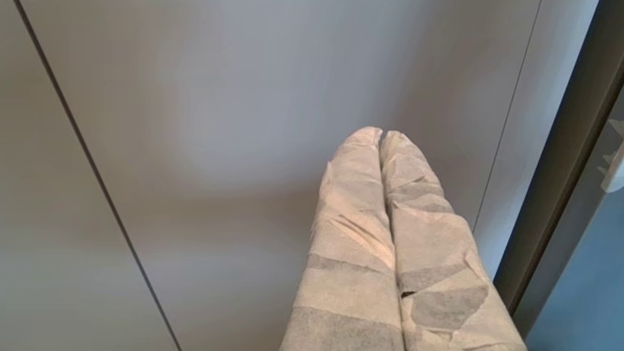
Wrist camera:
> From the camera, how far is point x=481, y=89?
52.7 centimeters
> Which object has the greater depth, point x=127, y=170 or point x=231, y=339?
point x=231, y=339
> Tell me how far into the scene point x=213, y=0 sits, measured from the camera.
39.9 centimeters
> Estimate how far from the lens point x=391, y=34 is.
45.5 centimeters
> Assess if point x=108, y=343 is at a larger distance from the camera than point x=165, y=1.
yes
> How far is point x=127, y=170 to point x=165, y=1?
17.7 centimeters
